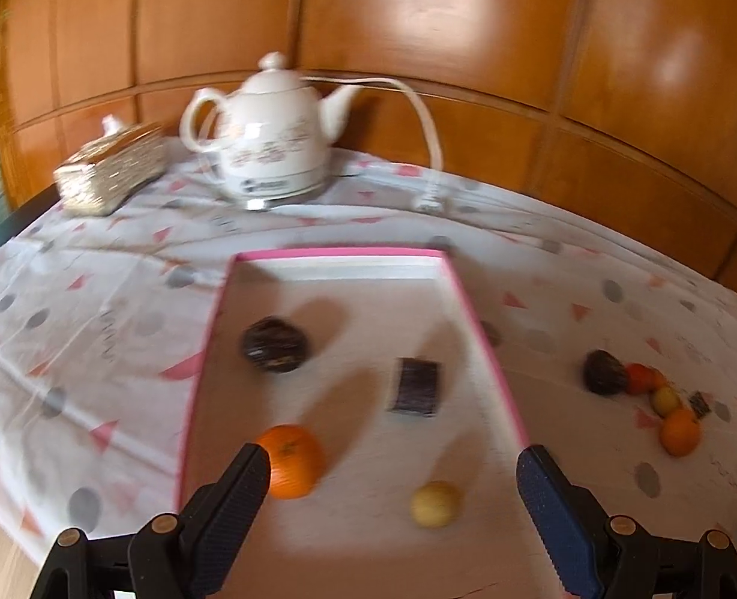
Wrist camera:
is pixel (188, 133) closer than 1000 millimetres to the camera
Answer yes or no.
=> yes
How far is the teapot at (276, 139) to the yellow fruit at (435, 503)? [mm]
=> about 399 millimetres
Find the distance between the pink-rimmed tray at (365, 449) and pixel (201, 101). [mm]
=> about 458 millimetres
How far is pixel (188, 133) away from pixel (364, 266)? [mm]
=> about 329 millimetres
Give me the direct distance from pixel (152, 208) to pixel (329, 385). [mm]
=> about 387 millimetres
